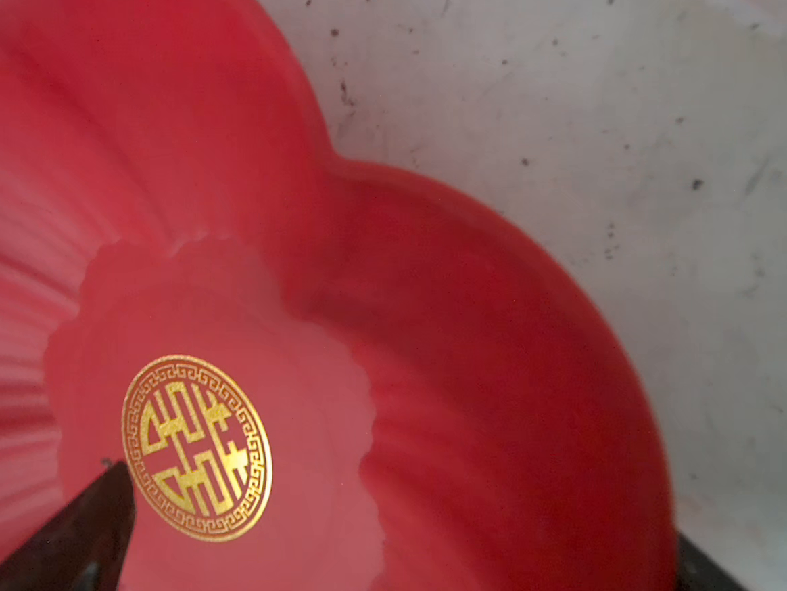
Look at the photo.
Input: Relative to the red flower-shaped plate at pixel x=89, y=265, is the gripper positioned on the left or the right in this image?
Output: right
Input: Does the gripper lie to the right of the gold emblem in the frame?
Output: yes
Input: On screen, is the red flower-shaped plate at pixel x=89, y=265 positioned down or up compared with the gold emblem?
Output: up
